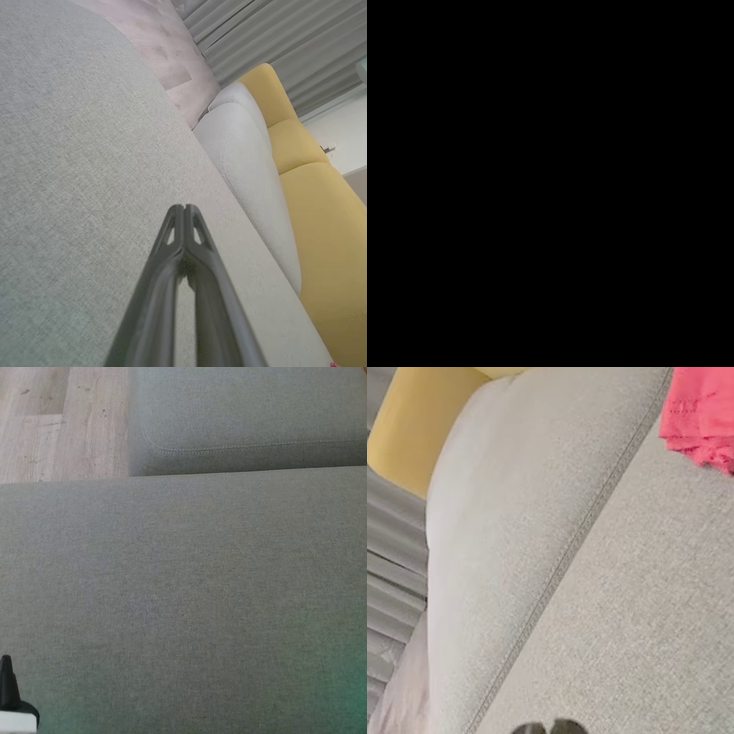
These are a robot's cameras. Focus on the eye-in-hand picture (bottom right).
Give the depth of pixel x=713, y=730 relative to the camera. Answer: It's about 20.4 cm away.
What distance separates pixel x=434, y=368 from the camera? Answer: About 273.7 cm from the camera.
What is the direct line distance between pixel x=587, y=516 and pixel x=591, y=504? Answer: They're about 1.2 cm apart.
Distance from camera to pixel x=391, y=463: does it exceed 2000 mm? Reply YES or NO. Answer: YES
